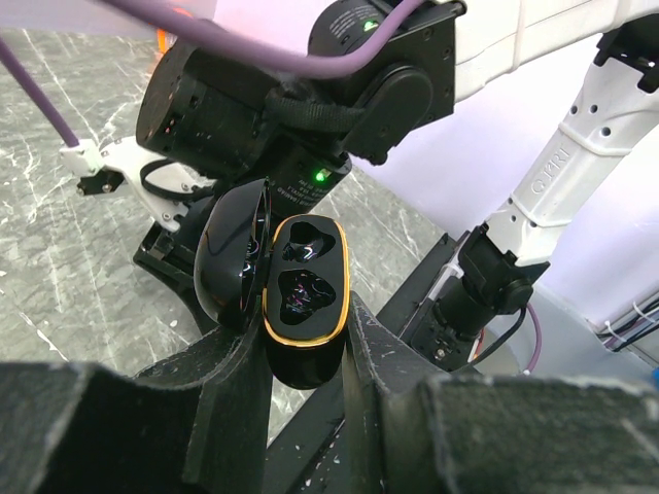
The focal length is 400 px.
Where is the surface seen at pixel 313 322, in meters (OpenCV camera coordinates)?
(-0.004, 0.019, 0.104)

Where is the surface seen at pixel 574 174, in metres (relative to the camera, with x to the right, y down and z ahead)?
(0.220, -0.067, 0.357)

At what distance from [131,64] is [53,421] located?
0.813m

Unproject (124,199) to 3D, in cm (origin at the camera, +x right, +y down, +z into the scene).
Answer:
(-23.0, -5.7, 45.2)

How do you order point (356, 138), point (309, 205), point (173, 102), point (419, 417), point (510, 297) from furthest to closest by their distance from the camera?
1. point (510, 297)
2. point (309, 205)
3. point (356, 138)
4. point (173, 102)
5. point (419, 417)

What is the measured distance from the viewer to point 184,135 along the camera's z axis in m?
0.193

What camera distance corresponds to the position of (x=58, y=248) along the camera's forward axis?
369 mm

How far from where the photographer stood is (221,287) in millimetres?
91

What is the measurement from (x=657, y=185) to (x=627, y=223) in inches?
2.71

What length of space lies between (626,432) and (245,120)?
20.1cm

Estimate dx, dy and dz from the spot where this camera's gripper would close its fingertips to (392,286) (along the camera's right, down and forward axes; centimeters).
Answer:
(9.4, 3.3, 39.9)

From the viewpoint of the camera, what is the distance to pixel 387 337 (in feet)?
0.319

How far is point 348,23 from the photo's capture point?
8.42 inches

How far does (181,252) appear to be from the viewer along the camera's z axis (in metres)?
0.268

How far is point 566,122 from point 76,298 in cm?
45.5

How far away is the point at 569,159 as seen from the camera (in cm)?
35.5

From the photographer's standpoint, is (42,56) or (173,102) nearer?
(173,102)

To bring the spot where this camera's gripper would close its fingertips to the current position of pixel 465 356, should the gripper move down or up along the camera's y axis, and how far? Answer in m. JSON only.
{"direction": "down", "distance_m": 0.114}

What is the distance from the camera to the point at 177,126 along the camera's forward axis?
18.9cm

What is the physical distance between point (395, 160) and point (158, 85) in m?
0.639

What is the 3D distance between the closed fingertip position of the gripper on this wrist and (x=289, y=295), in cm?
4.1

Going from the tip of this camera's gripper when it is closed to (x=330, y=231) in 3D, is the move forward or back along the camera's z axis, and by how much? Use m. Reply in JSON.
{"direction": "back", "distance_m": 0.022}

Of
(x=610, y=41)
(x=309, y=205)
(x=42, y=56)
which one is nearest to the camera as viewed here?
(x=309, y=205)

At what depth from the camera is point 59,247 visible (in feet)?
1.214

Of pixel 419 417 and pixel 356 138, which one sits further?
pixel 356 138

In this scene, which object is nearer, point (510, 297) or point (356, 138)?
point (356, 138)

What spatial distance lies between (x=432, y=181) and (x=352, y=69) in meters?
0.622
